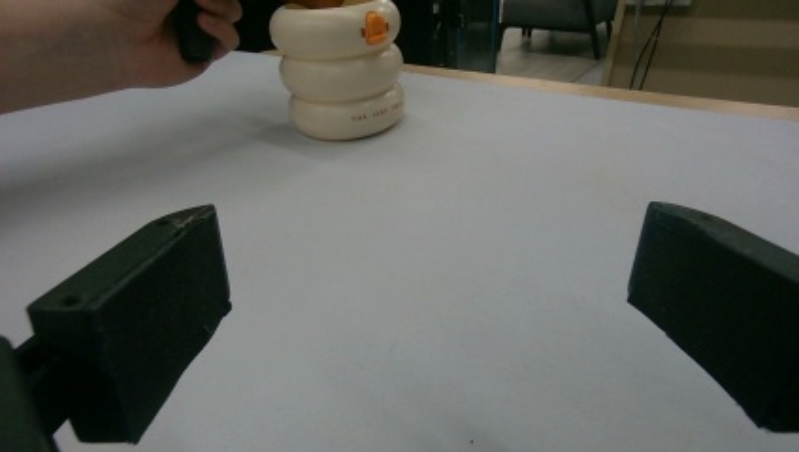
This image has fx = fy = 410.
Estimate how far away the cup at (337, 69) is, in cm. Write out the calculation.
Actual span ≈ 9.8 cm
Opposite edges: (279, 72), (402, 66)
Apparent span = √((402 - 279)² + (72 - 66)²) = 123 px
Depth = focal length · actual span / apparent span = 410 · 9.8 / 123 = 32.7 cm
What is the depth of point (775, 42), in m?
1.108
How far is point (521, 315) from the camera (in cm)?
17.8
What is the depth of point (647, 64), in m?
1.309
